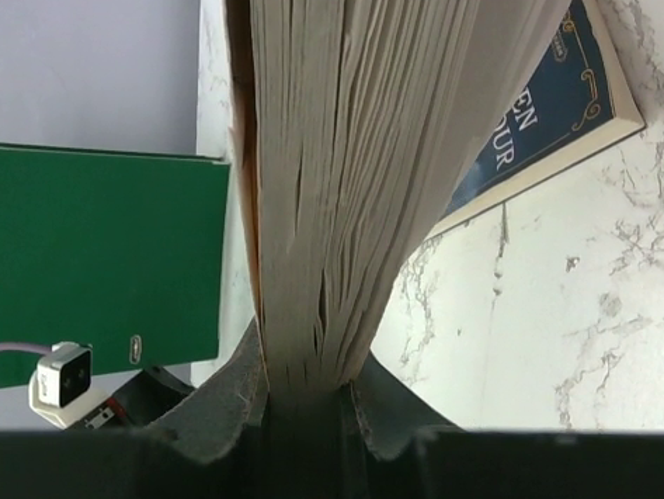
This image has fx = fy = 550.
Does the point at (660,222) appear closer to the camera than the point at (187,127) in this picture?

Yes.

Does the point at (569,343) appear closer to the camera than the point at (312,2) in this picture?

No.

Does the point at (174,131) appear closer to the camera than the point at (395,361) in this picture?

No.

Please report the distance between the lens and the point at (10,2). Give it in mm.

720 millimetres.

